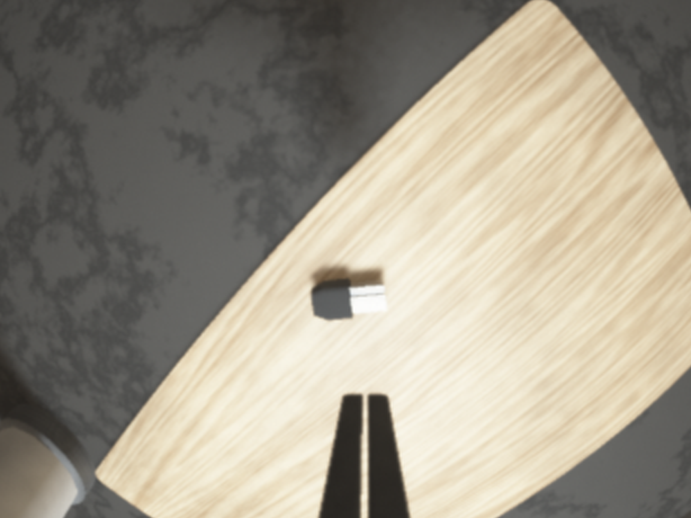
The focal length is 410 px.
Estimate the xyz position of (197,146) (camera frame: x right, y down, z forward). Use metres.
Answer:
(-0.067, -0.051, 0.171)

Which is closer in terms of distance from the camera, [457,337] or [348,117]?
[348,117]

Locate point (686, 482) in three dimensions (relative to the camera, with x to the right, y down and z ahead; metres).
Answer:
(0.299, 0.190, 0.228)

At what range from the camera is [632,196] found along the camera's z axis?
16.3 cm

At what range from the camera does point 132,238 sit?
186 millimetres

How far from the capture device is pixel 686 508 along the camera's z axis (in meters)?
0.24

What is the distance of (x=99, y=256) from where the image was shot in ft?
0.62

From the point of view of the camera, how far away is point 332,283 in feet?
0.58

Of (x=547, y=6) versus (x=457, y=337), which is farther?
(x=457, y=337)

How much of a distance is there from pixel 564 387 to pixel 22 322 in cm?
33.7

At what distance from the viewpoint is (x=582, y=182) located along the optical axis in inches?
6.45

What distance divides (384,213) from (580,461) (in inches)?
8.24

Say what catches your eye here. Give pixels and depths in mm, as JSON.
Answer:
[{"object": "plug", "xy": [346, 299], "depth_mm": 174}]

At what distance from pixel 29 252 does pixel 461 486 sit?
302 millimetres

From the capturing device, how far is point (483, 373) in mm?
196

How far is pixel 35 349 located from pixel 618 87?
36.6 centimetres

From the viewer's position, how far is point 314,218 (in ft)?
0.58
